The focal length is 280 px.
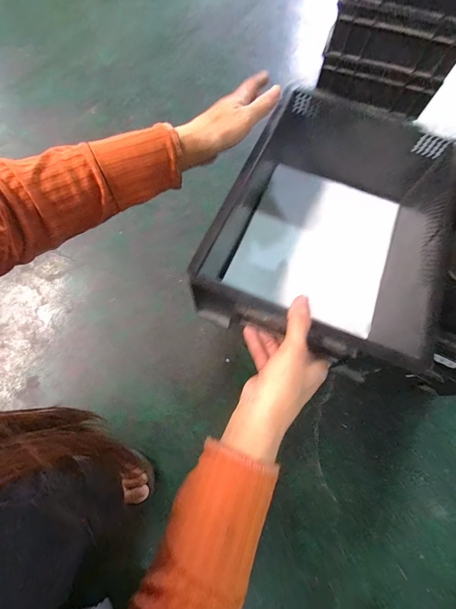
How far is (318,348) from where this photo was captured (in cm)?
27.5

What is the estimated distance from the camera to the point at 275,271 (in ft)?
1.357

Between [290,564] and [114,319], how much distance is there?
56.2cm

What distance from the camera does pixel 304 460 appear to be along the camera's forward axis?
20.98 inches

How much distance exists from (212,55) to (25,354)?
1164mm

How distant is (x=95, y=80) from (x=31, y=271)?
70.7 cm

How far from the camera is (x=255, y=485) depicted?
198 mm

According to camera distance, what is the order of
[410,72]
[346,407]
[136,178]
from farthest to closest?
[410,72]
[346,407]
[136,178]

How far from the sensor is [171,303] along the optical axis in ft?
2.088

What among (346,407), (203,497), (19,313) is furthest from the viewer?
(19,313)

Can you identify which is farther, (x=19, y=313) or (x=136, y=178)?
(x=19, y=313)

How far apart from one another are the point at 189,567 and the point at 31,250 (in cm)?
30.3

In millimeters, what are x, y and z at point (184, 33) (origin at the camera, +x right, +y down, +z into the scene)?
(-159, -988, 1038)

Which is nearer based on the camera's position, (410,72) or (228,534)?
(228,534)

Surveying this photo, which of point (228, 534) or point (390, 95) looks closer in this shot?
point (228, 534)

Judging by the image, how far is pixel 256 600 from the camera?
445mm

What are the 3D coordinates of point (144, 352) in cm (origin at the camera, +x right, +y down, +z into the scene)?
(-18.2, 10.4, 60.5)

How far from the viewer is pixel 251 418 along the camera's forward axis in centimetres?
22.0

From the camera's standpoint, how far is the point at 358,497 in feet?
1.665

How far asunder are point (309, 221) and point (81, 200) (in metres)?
0.323

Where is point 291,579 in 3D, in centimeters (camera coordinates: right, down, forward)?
(10.6, 45.6, 45.5)

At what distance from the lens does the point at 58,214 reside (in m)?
0.272

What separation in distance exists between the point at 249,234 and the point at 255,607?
599 mm
